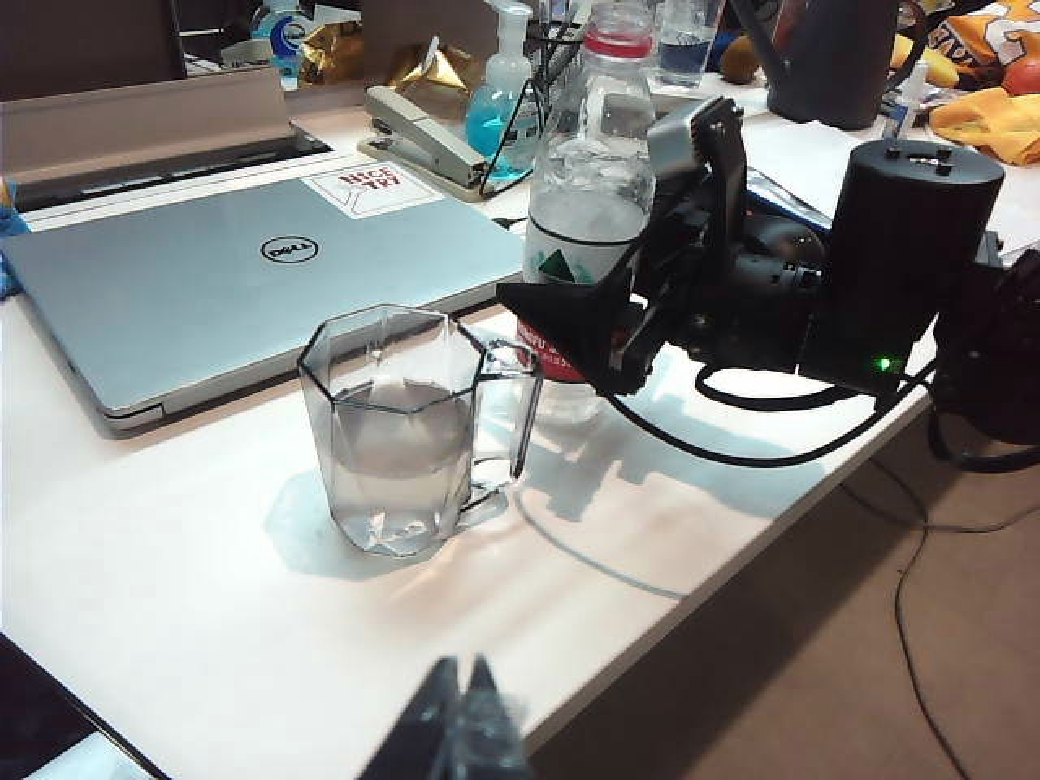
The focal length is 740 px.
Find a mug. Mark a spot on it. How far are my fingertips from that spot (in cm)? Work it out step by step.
Where the fingertips would meet: pixel (461, 687), depth ≈ 9.5 cm
Mug: pixel (413, 429), depth ≈ 30.2 cm
Ahead = object depth - fingertip depth = 30.2 - 9.5 = 20.7 cm
Right of the fingertips ≈ -4.0 cm
Down from the fingertips ≈ -2.2 cm
Total distance = sqrt(ahead^2 + right^2 + down^2) = sqrt(20.7^2 + (-4.0)^2 + (-2.2)^2) = 21.2 cm
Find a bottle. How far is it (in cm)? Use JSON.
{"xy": [593, 174], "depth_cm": 35.7}
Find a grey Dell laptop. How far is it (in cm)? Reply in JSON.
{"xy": [182, 304], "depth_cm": 47.0}
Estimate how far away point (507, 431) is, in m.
0.368
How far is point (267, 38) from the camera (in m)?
0.910
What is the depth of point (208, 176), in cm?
66.9
